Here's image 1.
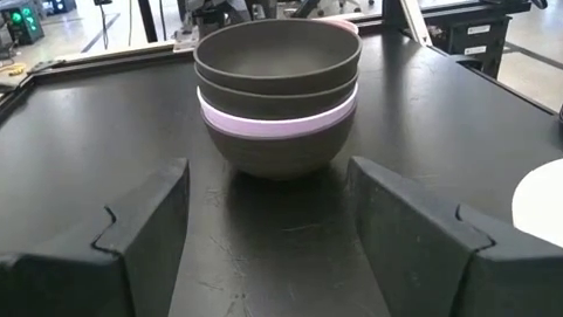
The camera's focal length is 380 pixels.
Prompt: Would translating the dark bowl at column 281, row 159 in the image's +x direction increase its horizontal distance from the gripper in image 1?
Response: yes

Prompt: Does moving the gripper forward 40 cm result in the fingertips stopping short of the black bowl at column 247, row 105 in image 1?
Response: no

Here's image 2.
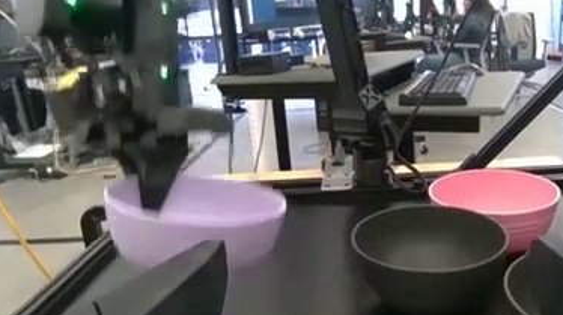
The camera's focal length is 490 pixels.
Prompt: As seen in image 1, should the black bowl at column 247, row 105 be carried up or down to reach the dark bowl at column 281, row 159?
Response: down

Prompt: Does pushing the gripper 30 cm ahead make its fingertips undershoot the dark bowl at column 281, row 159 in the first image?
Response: no

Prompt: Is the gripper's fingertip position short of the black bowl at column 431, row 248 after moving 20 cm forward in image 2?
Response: yes

